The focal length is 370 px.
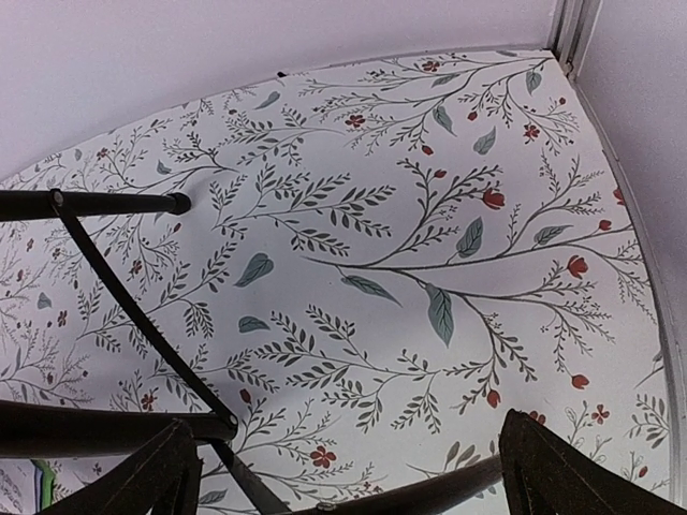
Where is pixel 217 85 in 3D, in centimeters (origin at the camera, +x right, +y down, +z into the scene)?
(-13.7, -18.2, 34.8)

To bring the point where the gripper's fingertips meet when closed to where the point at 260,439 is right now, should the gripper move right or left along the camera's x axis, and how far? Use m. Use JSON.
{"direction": "left", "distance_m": 0.055}

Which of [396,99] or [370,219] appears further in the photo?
[396,99]

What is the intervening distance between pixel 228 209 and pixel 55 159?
0.336 m

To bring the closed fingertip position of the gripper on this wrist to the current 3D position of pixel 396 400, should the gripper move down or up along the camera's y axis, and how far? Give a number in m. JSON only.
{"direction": "down", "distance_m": 0.033}

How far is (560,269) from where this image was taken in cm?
21.0

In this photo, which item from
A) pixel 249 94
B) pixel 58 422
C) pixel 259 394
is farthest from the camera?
pixel 249 94

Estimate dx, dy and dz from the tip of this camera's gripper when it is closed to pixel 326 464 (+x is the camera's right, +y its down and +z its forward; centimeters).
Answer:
(-1.2, 7.3, 10.2)

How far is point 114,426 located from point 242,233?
177 millimetres

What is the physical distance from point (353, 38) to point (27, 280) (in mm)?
443

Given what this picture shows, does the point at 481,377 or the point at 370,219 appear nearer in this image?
the point at 481,377

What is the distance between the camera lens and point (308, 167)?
277 mm

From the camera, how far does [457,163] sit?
0.253 meters

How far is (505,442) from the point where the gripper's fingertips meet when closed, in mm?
48

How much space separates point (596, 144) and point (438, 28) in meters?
0.183

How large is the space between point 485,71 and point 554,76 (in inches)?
2.61

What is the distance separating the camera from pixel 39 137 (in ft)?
1.199

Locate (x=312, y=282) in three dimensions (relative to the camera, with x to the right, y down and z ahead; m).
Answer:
(-0.021, 0.018, 0.241)

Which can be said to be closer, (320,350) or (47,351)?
(320,350)

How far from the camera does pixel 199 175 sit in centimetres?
29.9

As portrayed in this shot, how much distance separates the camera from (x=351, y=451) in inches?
7.72

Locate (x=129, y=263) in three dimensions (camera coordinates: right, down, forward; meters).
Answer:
(-0.188, 0.007, 0.281)

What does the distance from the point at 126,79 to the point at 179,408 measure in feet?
1.108

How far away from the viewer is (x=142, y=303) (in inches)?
10.36

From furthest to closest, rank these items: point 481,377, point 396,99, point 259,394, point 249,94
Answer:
1. point 249,94
2. point 396,99
3. point 259,394
4. point 481,377

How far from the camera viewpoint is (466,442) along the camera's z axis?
7.29 inches

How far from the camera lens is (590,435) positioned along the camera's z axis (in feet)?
0.552
